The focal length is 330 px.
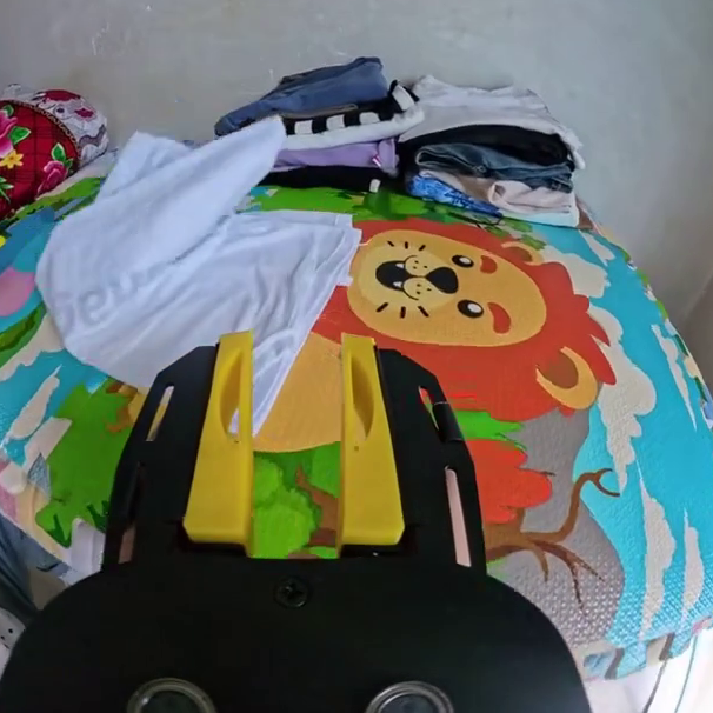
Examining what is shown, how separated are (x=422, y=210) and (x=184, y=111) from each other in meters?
0.698

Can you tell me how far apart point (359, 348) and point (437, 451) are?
0.139 feet

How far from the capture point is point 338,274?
1.105ft

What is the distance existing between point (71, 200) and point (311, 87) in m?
0.540

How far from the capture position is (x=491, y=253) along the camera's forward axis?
401 mm

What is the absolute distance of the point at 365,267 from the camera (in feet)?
1.162

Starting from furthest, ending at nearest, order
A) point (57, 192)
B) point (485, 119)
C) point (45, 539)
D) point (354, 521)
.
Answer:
point (57, 192) > point (485, 119) > point (45, 539) > point (354, 521)

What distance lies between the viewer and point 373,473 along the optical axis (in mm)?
73

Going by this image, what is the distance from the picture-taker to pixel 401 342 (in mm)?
286

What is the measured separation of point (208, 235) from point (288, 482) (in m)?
0.322

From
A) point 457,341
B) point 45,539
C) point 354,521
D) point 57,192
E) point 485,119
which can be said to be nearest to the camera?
point 354,521

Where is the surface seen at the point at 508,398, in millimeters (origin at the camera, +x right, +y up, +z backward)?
(122, -33, -252)

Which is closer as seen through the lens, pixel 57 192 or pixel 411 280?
pixel 411 280

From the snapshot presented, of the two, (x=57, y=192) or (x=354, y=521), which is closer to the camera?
(x=354, y=521)

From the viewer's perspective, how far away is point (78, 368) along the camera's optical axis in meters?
0.224

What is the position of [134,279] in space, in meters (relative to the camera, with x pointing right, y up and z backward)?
(-0.242, 0.084, -0.302)

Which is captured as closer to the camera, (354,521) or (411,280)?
(354,521)

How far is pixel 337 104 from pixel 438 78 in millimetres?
294

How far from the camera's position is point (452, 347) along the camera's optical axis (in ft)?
0.931

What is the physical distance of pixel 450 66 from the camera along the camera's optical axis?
53.0 centimetres

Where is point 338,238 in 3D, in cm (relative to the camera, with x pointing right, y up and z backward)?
(-1.9, 14.3, -38.6)

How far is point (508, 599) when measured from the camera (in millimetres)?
49

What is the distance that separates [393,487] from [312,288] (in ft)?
0.884
